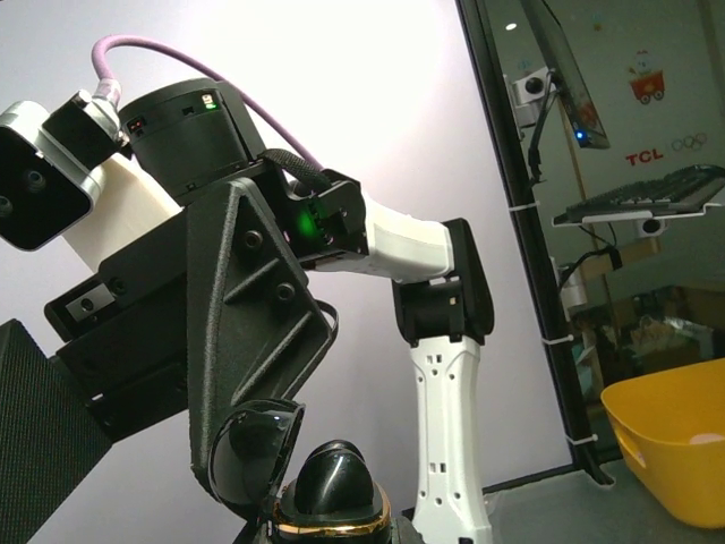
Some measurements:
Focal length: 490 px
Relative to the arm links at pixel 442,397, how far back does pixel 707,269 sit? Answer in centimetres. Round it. 225 centimetres
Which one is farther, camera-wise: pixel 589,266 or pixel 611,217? pixel 589,266
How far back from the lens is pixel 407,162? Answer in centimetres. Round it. 74 centimetres
